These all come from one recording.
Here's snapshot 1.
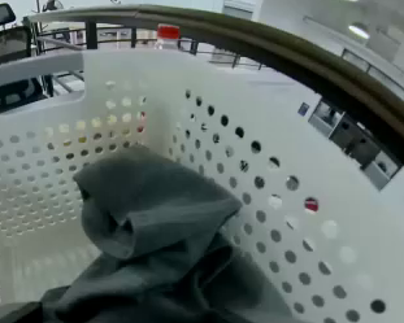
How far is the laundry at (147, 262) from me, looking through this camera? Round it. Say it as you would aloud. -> Four inches
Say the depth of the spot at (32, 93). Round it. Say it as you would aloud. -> Forty-five inches
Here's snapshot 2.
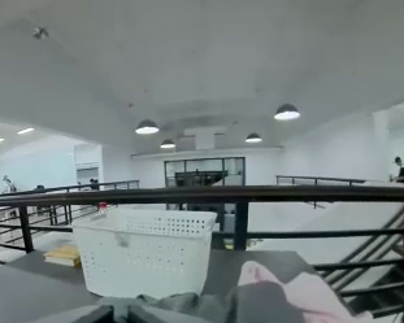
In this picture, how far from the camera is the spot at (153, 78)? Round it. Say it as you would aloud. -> One hundred seventy-one inches
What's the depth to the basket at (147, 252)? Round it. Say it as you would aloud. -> Fifteen inches
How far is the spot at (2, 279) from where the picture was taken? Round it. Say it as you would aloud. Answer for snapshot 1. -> Four inches
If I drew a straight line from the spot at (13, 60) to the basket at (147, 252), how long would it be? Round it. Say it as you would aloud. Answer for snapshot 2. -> One hundred thirty-two inches
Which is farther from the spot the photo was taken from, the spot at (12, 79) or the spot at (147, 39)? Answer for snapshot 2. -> The spot at (147, 39)
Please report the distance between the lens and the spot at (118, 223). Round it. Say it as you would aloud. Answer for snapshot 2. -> Twenty-four inches
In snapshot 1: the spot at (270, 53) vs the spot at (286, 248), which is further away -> The spot at (270, 53)
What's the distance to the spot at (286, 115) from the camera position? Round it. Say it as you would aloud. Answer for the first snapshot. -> Five inches
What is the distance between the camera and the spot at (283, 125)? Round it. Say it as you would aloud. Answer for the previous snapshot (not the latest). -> Five inches
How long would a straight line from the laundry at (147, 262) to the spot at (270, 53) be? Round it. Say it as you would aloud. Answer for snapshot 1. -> Seventeen inches
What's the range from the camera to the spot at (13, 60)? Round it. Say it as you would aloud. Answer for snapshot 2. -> Seventy-five inches
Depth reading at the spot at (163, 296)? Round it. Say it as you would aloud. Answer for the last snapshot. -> Fourteen inches
